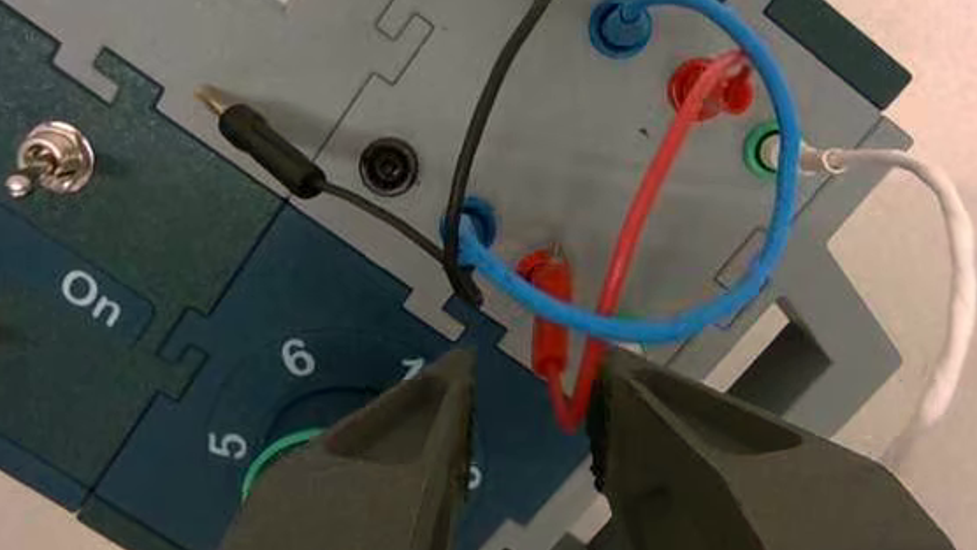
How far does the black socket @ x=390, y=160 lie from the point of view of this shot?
Roughly 7 in from the viewpoint.
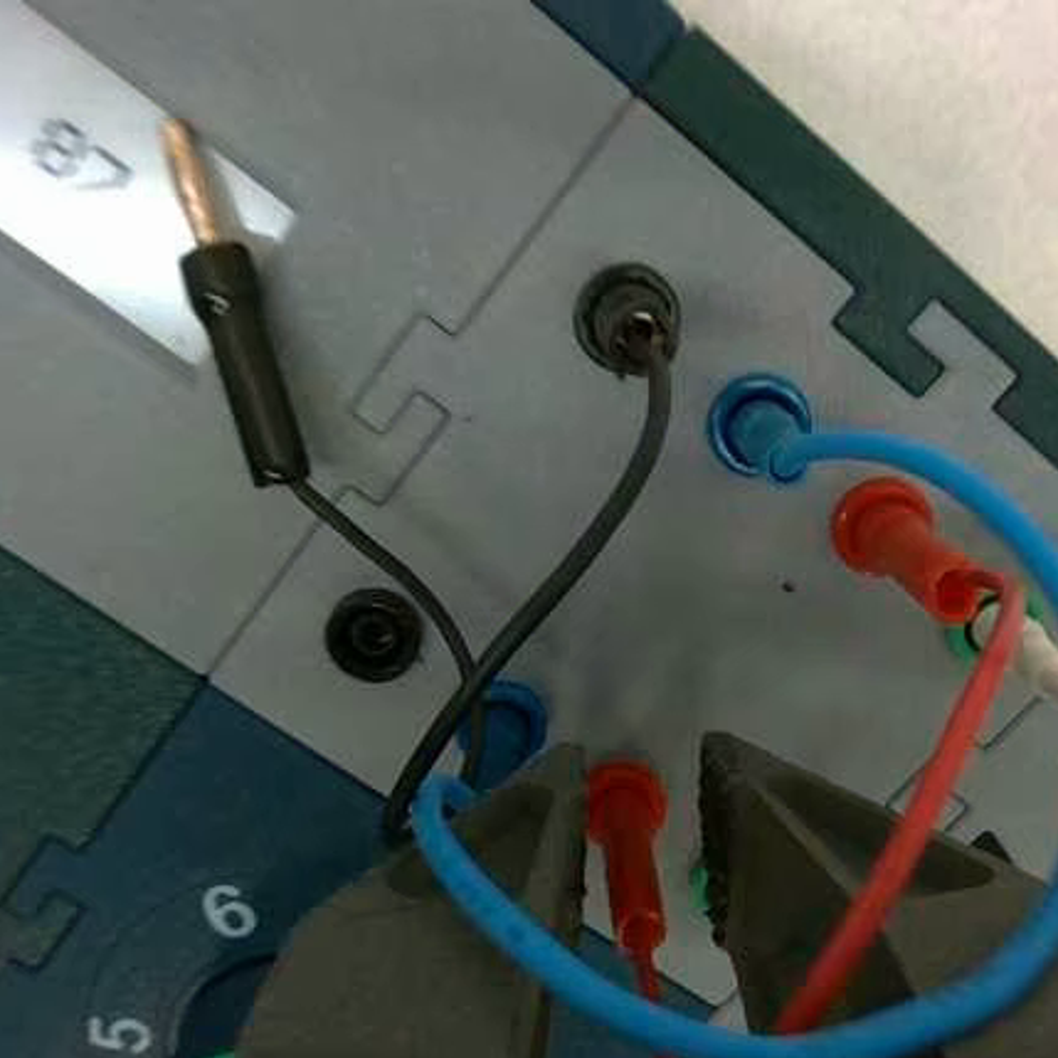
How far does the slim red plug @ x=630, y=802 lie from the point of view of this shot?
Roughly 6 in from the viewpoint.
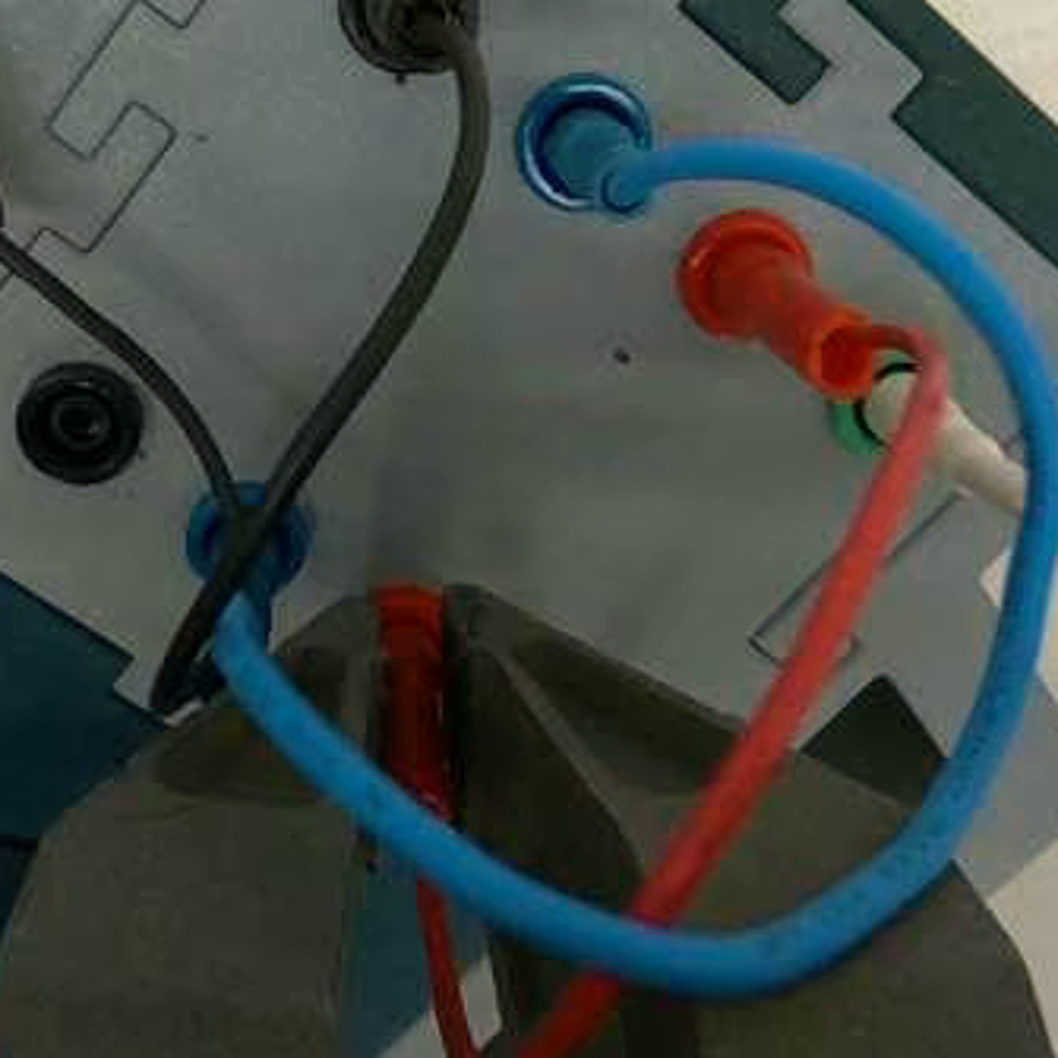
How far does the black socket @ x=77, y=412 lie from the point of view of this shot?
Roughly 6 in from the viewpoint.
